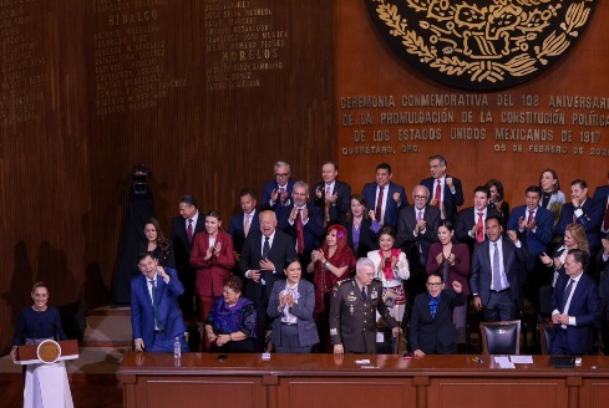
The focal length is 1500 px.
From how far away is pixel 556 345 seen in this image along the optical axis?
12.0 m

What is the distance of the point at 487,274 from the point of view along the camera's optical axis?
12375mm

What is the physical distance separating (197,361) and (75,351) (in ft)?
3.22

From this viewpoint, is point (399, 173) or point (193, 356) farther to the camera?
point (399, 173)

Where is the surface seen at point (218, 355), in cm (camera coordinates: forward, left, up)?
(1176, 67, -119)

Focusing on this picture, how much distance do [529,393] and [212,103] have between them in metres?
5.33

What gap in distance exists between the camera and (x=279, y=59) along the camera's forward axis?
15.3 meters

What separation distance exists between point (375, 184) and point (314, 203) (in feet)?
1.91

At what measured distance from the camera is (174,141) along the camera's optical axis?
15178 mm

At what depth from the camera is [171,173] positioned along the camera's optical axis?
15224 millimetres

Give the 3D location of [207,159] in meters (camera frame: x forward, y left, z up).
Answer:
(15.30, 0.98, 0.45)

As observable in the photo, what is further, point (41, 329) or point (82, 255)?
point (82, 255)

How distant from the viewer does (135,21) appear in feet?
48.4

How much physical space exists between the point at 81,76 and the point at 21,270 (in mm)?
1984

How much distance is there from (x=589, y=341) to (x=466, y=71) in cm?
419

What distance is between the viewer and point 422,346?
39.4 ft

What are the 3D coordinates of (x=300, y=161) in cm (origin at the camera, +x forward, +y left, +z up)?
(1550, 4, 44)

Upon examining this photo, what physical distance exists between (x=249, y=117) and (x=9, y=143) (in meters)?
2.74

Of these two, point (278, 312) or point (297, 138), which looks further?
point (297, 138)

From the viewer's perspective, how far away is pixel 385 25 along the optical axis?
50.2 ft

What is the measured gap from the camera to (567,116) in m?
15.3
